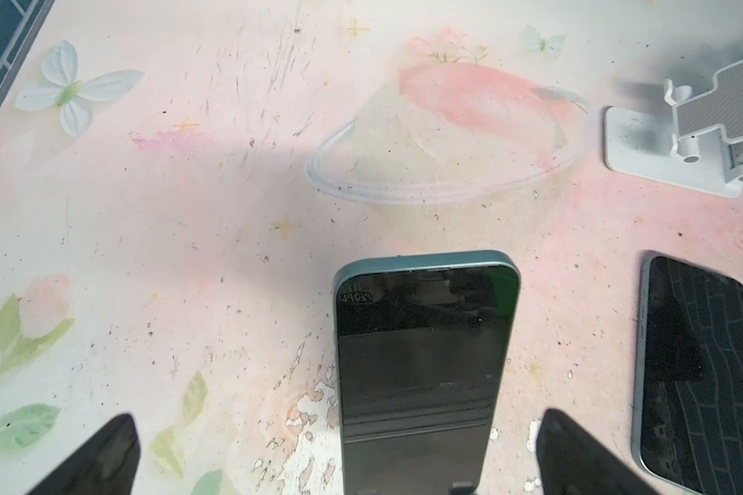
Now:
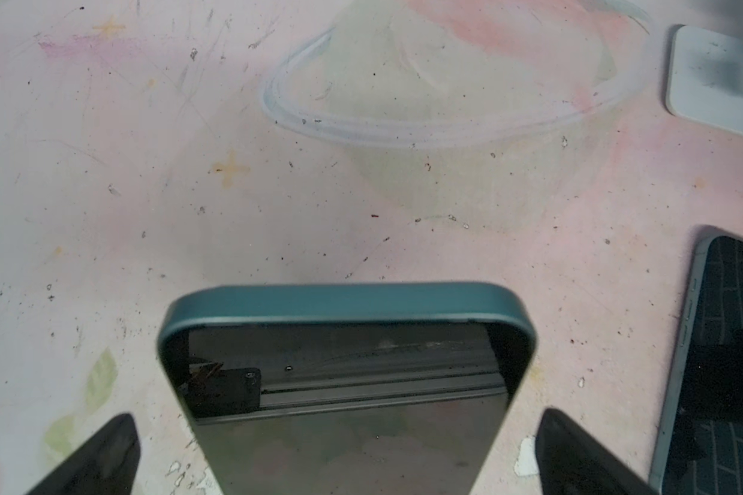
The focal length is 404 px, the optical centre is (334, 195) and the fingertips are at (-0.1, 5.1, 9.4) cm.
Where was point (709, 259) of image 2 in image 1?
[652, 274]
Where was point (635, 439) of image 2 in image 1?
[616, 416]
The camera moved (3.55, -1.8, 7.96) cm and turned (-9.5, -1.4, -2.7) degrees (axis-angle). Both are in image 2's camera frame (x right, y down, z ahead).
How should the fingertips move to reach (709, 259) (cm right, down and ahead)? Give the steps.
In image 1: (652, 274)
Lens distortion: small
Corrected for the turn = (652, 274) rotated by (9.5, 1.4, 2.7) degrees = (659, 222)
Disparity in x = 659 − 709 = -50 px
Pixels from centre = 659 − 334 = 325 px
Depth = (focal length × move right − pixels from centre × move ahead) / disparity = (404 × 3.55 − 325 × 7.96) / (-50) = (1434.2 − 2587) / (-50) = -1152.8 / (-50) = 23.1 cm
Right of the camera ≈ 21.6 cm
Down from the camera ≈ 3.4 cm
Offset = (right, down, depth) − fingertips = (21.6, 3.4, 23.1) − (-0.1, 5.1, 9.4) = (21.7, -1.7, 13.7) cm
Would closing now pinch that exact spot? no
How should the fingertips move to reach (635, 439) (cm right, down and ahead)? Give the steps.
In image 1: (616, 416)
Lens distortion: small
Corrected for the turn = (616, 416) rotated by (9.5, 1.4, 2.7) degrees = (600, 350)
Disparity in y = 350 − 439 = -89 px
Pixels from centre = 350 − 195 = 155 px
Depth = (focal length × move down − pixels from centre × move ahead) / disparity = (404 × (-1.8) − 155 × 7.96) / (-89) = (-727.2 − 1233.8) / (-89) = -1961 / (-89) = 22.0 cm
Right of the camera ≈ 16.5 cm
Down from the camera ≈ 12.4 cm
Offset = (right, down, depth) − fingertips = (16.5, 12.4, 22.0) − (-0.1, 5.1, 9.4) = (16.6, 7.3, 12.6) cm
Would closing now pinch that exact spot? no
